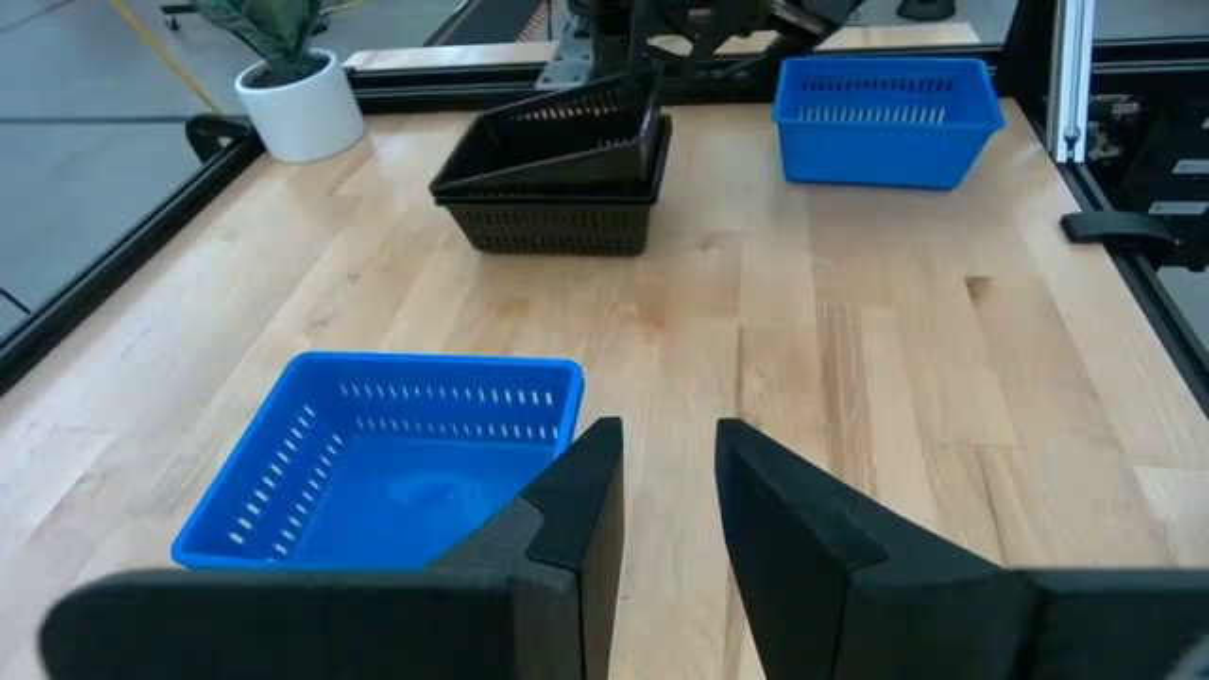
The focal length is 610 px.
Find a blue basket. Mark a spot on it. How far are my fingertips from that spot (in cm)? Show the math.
Where the fingertips would meet: pixel (666, 453), depth ≈ 11.0 cm
Blue basket: pixel (866, 95), depth ≈ 52.2 cm
Forward = object depth - fingertip depth = 52.2 - 11.0 = 41.2 cm
Right of the fingertips ≈ 21.0 cm
Down from the fingertips ≈ -23.5 cm
Straight-line distance = √(forward² + right² + down²) = √(41.2² + 21.0² + (-23.5)²) = 51.9 cm
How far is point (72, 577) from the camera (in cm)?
31.3
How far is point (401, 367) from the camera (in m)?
0.308
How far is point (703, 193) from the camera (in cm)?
49.7
